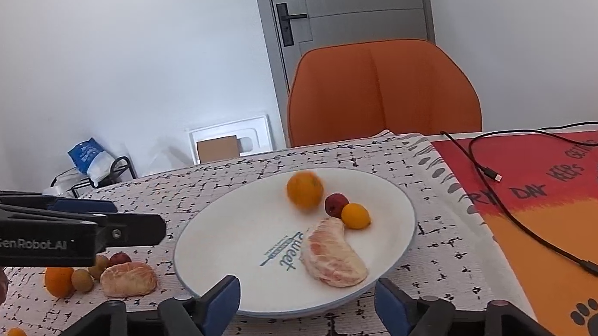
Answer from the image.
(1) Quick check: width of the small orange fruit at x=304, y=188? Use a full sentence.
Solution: The width across the small orange fruit at x=304, y=188 works out to 4.0cm.
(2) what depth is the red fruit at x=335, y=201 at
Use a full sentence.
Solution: The estimated depth of the red fruit at x=335, y=201 from the camera is 31.2cm.
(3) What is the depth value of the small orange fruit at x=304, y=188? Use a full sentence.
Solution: Seen from the camera, the small orange fruit at x=304, y=188 lies at a depth of 32.5cm.
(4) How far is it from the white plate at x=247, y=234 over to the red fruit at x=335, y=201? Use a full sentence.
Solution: In the real scene, the white plate at x=247, y=234 and the red fruit at x=335, y=201 are separated by 9.4cm, point to point.
